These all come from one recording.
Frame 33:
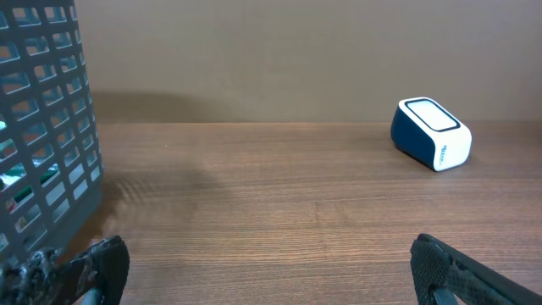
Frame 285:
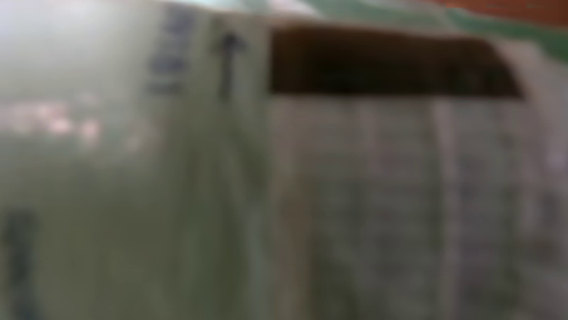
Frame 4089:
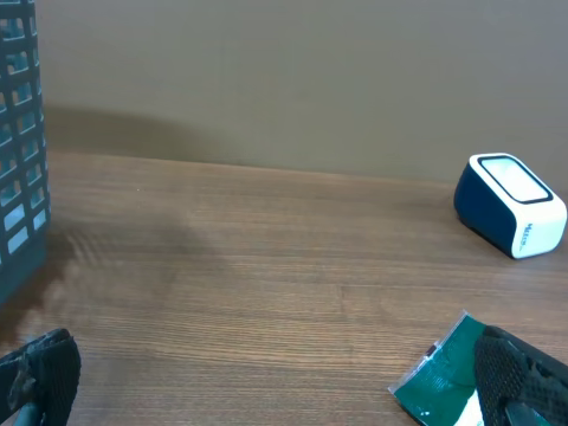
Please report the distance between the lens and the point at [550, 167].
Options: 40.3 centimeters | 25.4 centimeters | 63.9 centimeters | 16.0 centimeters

63.9 centimeters

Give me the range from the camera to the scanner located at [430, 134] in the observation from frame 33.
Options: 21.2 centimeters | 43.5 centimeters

43.5 centimeters

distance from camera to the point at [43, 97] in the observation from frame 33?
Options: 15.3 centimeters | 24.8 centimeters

24.8 centimeters

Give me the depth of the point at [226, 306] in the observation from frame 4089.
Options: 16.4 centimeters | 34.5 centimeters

34.5 centimeters

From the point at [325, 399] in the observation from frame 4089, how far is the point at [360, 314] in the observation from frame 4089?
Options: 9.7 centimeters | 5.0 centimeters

9.7 centimeters

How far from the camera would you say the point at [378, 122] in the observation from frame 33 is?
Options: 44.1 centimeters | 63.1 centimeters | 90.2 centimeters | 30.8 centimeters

63.1 centimeters

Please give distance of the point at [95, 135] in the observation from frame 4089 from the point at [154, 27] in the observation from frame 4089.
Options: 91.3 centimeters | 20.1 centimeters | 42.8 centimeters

20.1 centimeters

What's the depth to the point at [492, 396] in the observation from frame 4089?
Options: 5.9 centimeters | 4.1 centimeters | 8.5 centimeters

8.5 centimeters

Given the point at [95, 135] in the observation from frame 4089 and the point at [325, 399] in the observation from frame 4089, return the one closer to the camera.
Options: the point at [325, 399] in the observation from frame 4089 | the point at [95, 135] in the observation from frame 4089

the point at [325, 399] in the observation from frame 4089

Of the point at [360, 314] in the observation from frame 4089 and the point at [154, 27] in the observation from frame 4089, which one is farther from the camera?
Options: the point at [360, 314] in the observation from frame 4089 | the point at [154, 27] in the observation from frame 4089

the point at [154, 27] in the observation from frame 4089

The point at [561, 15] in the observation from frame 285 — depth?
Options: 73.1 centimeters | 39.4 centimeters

73.1 centimeters

